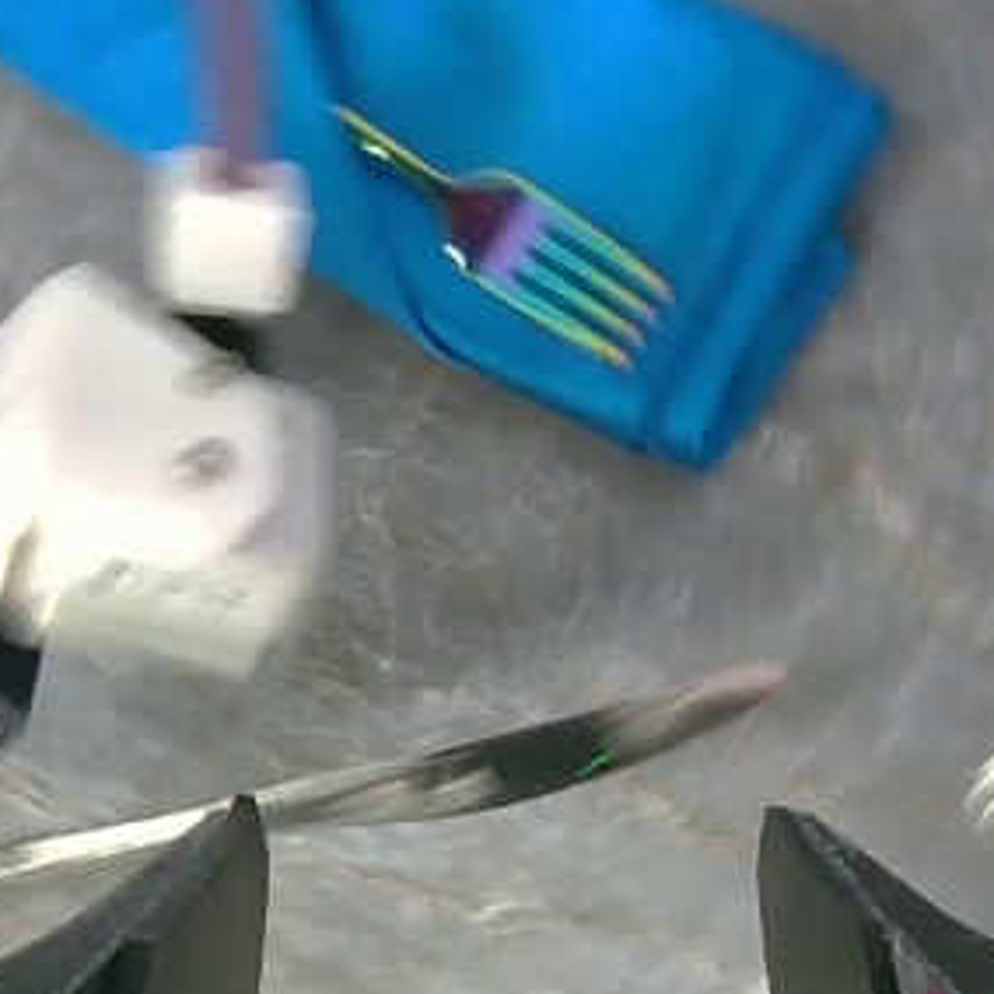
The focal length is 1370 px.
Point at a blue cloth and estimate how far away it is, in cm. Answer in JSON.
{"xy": [502, 40], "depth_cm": 29.6}
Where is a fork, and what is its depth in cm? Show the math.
Position in the image: (540, 253)
Edge pixels: (462, 268), (520, 176)
Apparent size = sqrt((520 - 462)^2 + (268 - 176)^2) = 109 px
Real size: about 2.4 cm
Distance = focal length * real size / apparent size = 1370 * 2.4 / 109 = 30.2 cm
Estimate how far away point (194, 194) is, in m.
0.198
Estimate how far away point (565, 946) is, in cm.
32.8
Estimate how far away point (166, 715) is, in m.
0.352
